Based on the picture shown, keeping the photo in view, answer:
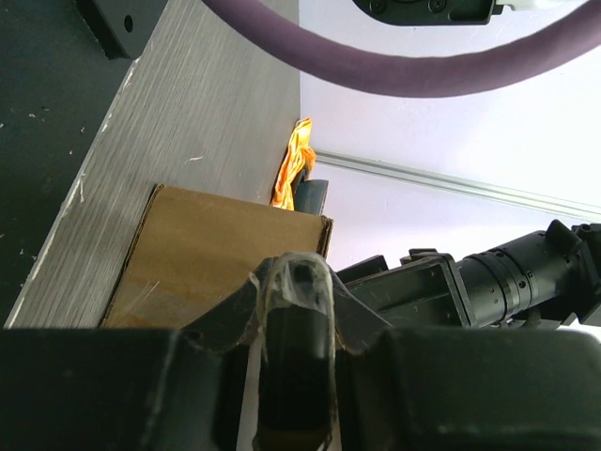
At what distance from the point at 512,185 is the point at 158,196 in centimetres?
93.4

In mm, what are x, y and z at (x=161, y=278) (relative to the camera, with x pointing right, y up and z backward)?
(-75, -29, -196)

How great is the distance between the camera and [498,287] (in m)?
0.292

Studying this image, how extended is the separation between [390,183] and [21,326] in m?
0.907

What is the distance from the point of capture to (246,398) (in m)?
0.060

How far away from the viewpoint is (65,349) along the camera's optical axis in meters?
0.033

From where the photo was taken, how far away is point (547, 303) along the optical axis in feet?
1.062

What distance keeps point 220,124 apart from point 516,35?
49.5 centimetres

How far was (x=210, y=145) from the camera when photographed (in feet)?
0.958

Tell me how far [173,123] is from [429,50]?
523 mm

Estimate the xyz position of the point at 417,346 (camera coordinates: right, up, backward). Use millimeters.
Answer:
(10, -11, -33)

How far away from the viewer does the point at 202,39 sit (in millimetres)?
235

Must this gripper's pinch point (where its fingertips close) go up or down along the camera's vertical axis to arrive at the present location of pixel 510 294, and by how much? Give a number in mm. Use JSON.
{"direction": "down", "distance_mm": 38}

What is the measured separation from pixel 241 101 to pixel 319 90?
43.7cm

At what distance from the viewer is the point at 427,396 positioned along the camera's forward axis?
0.030m

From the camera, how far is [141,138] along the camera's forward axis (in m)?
0.192

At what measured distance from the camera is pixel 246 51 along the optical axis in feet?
1.066

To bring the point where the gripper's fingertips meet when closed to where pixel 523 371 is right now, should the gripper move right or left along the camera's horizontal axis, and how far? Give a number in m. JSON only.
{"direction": "right", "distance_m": 0.022}

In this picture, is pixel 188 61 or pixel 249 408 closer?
pixel 249 408

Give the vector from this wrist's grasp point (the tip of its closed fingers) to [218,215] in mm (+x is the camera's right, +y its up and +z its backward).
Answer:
(-44, 23, -58)

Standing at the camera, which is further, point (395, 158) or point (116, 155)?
point (395, 158)

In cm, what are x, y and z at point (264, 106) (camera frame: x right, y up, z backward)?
(-4.4, 14.0, -43.3)

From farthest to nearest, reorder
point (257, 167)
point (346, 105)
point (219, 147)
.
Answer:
point (346, 105), point (257, 167), point (219, 147)

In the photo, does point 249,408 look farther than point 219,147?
No

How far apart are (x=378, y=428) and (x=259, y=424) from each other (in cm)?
3.8

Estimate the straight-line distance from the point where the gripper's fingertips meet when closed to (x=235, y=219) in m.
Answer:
0.069

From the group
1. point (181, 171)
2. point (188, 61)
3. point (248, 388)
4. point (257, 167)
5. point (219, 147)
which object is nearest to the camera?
point (248, 388)
